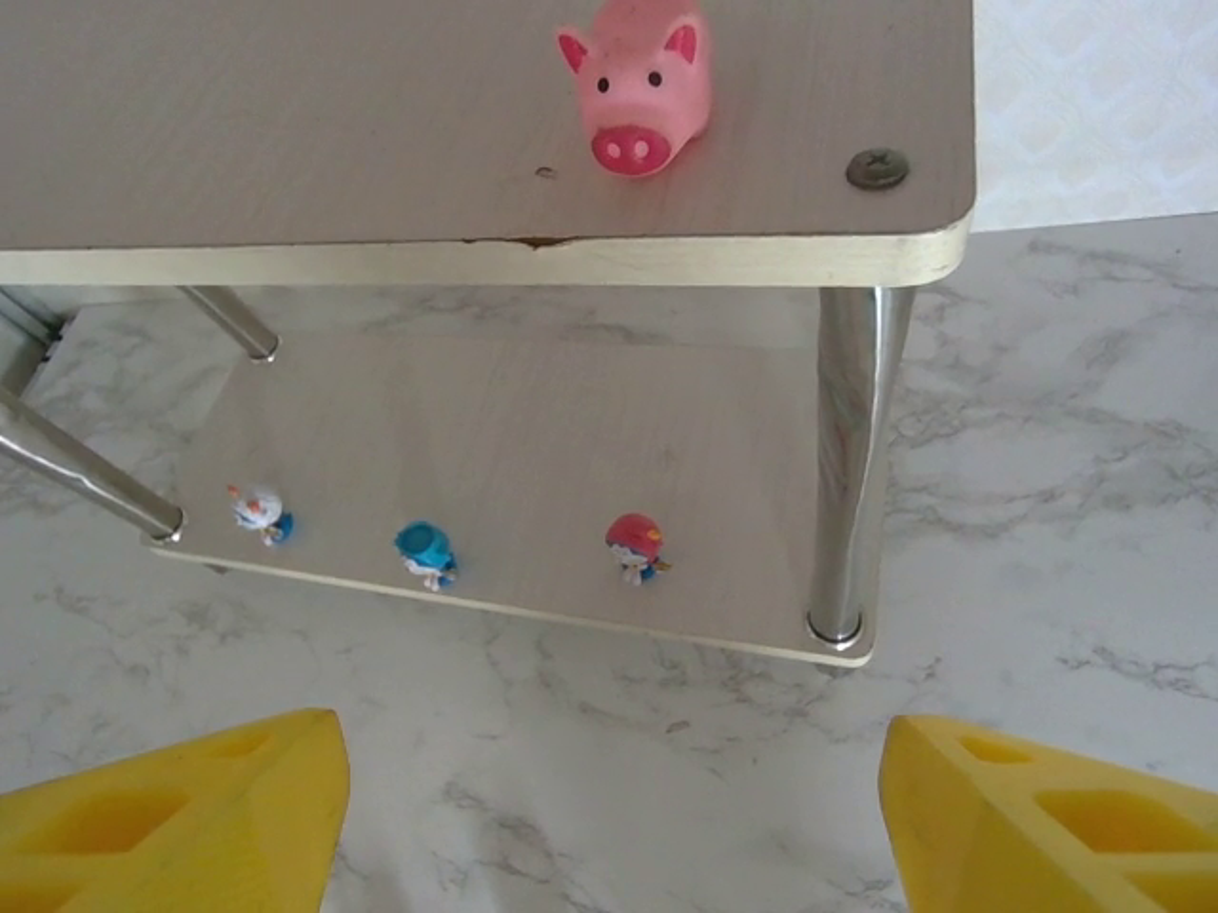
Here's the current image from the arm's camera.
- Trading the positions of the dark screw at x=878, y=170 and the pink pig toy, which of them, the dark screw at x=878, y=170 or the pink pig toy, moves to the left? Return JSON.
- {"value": "the dark screw"}
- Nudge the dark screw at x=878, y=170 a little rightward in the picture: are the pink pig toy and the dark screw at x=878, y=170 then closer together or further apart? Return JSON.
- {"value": "further apart"}
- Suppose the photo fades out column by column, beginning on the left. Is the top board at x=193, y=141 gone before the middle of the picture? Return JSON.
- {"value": "yes"}
